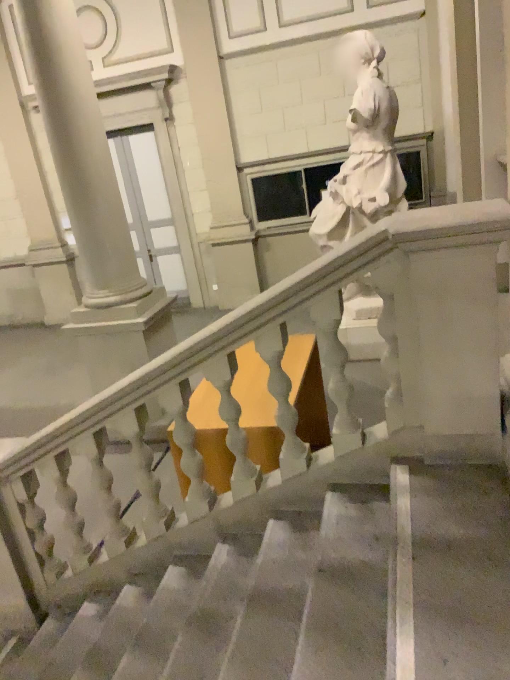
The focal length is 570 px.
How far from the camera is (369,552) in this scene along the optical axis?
7.07 feet

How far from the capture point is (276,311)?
2.42m

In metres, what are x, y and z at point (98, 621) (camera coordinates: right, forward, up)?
(-0.83, 3.04, -1.55)

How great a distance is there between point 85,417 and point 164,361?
0.57m

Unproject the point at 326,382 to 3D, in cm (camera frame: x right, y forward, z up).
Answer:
(33, 257, -23)

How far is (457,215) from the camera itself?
217 centimetres

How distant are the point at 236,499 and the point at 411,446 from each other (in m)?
0.96

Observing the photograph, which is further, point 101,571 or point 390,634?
point 101,571

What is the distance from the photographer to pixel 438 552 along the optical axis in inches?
76.7

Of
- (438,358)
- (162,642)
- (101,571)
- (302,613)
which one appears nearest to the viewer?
(302,613)

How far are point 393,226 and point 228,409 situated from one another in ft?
3.77

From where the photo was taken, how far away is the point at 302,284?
7.78 feet

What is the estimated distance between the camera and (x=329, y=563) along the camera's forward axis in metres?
2.23

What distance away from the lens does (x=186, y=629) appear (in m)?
2.44

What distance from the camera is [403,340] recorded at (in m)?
2.33

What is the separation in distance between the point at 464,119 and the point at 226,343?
2.94 m

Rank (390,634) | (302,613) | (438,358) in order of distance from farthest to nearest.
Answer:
(438,358)
(302,613)
(390,634)

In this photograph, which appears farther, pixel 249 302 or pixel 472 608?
pixel 249 302

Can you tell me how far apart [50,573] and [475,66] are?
4369 millimetres

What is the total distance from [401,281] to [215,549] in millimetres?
1625

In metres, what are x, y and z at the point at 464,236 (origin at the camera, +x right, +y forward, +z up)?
(0.77, 2.07, 0.35)

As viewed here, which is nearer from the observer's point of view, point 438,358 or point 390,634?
point 390,634

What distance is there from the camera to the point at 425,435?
2.43m
